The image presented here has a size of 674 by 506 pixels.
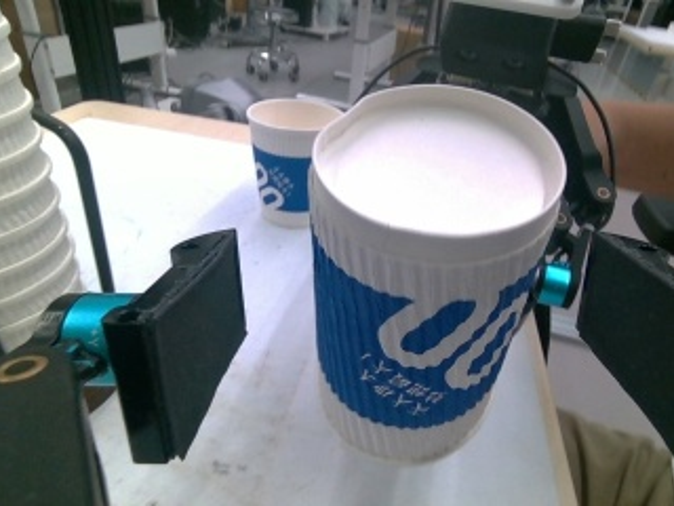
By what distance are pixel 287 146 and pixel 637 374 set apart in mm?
303

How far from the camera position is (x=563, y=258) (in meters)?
0.16

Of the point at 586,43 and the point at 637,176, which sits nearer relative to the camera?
the point at 586,43

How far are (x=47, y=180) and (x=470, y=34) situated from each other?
0.19 metres

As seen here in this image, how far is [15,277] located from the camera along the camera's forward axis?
0.654ft

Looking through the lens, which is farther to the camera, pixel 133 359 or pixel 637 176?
pixel 637 176

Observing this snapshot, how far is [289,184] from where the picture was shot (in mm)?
371

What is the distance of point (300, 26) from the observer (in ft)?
14.04

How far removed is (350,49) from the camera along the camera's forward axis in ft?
13.91

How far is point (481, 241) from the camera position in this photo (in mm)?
99

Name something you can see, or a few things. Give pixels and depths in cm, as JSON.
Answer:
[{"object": "blue-and-white paper cup", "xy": [437, 275], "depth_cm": 10.5}]

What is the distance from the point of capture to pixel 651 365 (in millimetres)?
77

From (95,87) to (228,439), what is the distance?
1311 mm

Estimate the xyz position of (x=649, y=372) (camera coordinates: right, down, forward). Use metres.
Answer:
(0.056, 0.021, 0.078)

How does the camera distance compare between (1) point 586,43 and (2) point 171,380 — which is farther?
(1) point 586,43

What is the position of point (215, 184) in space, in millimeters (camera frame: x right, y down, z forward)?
(-118, -68, 459)

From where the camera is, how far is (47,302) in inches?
8.56

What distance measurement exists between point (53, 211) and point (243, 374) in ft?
0.41
